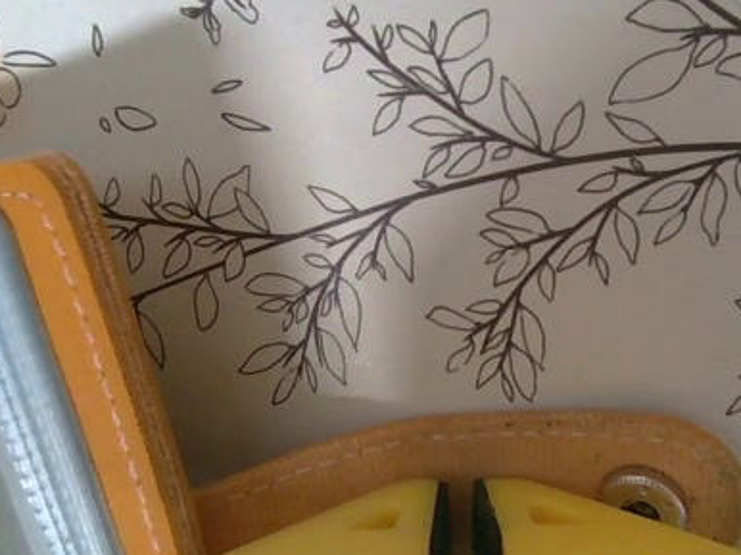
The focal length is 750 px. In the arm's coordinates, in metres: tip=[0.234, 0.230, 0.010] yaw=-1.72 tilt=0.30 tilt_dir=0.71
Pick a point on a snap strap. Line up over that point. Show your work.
Snap strap: pixel (469, 446)
Spot straight below the gripper: (464, 511)
Gap right in the image ≈ 0.001 m
Gap up in the image ≈ 0.010 m
Image right, in the arm's axes = (cos(yaw), sin(yaw)) = (cos(-1.72), sin(-1.72)) = (-0.149, -0.989)
Image up, in the arm's axes = (-sin(yaw), cos(yaw)) = (0.989, -0.149)
Move = gap right × image right + gap up × image up = 0.001 × (-0.149, -0.989) + 0.010 × (0.989, -0.149) = (0.010, -0.002) m
Target = tip + move = (0.234, 0.230) + (0.010, -0.002) = (0.244, 0.228) m
Length of the move = √(0.010² + (-0.002)²) = 0.010 m
Lined up before moving (within 0.02 m)? 0.010 < 0.02, so yes
